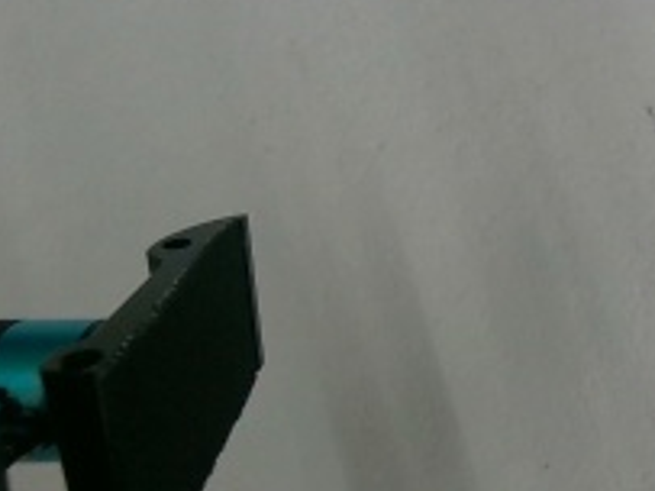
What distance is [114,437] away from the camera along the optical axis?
0.229 feet

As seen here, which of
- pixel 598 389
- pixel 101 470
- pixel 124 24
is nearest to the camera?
pixel 101 470

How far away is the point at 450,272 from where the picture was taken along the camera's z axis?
0.168 metres

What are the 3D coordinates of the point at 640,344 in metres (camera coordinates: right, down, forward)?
(0.076, 0.024, 0.162)

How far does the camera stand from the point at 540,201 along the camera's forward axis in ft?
0.553

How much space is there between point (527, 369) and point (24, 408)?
0.379ft

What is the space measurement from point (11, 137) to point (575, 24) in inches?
5.59

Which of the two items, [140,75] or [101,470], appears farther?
[140,75]

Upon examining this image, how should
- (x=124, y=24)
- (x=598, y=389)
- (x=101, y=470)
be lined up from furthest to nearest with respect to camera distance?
1. (x=124, y=24)
2. (x=598, y=389)
3. (x=101, y=470)

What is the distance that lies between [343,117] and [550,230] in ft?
0.192

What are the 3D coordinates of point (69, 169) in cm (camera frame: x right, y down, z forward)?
(-5.9, -1.8, 17.7)

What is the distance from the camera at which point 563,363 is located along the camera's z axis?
0.163m

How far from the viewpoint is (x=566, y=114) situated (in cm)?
17.1

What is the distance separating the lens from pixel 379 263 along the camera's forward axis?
0.170 metres

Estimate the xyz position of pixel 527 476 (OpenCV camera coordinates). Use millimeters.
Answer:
(47, 54, 160)

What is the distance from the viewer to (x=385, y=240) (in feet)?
0.558

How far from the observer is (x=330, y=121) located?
17.5 cm

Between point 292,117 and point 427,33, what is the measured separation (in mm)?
41

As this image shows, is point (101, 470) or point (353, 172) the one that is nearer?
point (101, 470)

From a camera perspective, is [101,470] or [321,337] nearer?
[101,470]

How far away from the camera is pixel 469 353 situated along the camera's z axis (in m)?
0.165

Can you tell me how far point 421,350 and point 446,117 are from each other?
5.8cm
